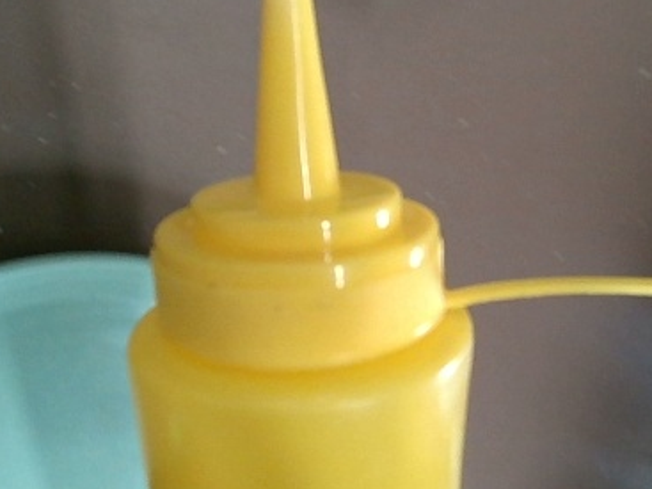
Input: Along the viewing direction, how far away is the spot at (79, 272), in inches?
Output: 9.4 inches
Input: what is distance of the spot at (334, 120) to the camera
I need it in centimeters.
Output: 27.0 centimeters
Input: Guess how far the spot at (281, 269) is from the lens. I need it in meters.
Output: 0.076 meters
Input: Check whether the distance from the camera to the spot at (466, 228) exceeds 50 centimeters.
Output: no
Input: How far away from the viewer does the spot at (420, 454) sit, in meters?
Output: 0.081 meters
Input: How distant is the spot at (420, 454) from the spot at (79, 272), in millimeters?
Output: 184 millimeters
